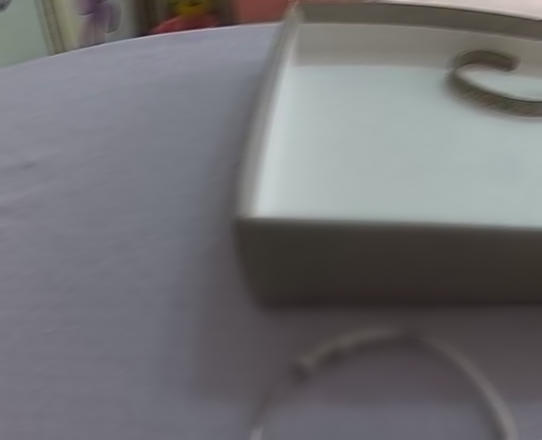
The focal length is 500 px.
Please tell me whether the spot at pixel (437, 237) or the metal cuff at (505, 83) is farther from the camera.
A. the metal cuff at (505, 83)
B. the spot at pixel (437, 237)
A
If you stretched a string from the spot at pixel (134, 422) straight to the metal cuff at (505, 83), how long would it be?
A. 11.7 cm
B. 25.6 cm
B
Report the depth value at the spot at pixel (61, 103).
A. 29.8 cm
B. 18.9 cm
A
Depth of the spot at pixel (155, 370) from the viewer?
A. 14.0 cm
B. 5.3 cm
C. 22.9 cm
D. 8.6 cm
A
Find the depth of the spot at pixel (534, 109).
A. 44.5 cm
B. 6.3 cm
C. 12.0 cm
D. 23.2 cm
D
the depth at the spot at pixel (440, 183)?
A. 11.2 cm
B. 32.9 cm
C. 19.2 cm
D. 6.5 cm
C
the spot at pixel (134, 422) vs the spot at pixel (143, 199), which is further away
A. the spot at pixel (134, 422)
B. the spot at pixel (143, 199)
B
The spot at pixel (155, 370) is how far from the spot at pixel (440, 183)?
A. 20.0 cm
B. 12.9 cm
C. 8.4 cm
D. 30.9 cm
B
